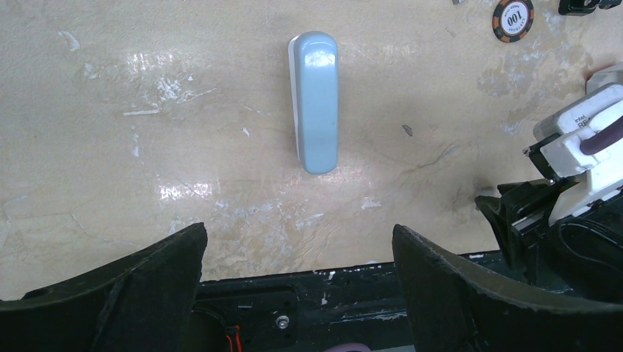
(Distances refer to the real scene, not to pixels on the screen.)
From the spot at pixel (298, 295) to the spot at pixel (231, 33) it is 0.250 metres.
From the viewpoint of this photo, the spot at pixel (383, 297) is 0.346 metres away.
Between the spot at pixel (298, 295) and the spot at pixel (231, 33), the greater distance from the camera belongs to the spot at pixel (298, 295).
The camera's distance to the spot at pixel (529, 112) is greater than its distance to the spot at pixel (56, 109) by 0.079 metres.
